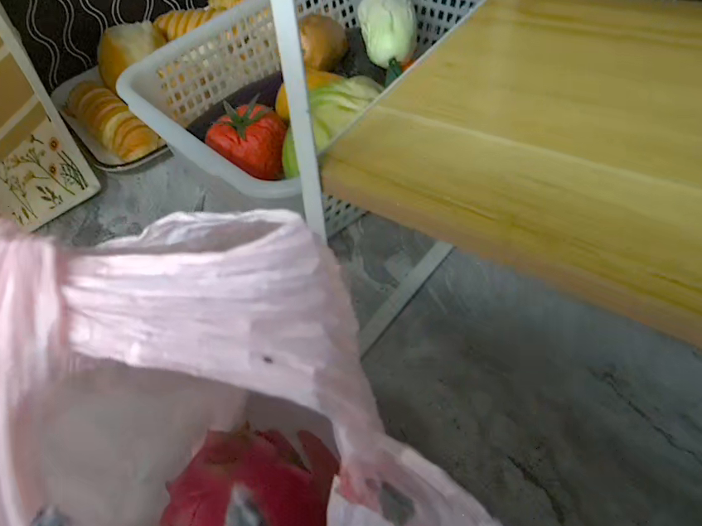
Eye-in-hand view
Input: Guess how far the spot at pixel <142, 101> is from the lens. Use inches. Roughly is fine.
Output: That's 18 inches.
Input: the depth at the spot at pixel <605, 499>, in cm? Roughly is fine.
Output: It's 36 centimeters away.
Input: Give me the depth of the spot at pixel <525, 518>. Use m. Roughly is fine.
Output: 0.35 meters from the camera.
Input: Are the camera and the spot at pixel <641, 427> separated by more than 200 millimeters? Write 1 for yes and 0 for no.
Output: 1
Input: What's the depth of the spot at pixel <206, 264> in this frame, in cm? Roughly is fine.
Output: Looks like 11 centimeters.
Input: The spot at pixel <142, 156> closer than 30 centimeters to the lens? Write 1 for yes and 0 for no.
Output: 0
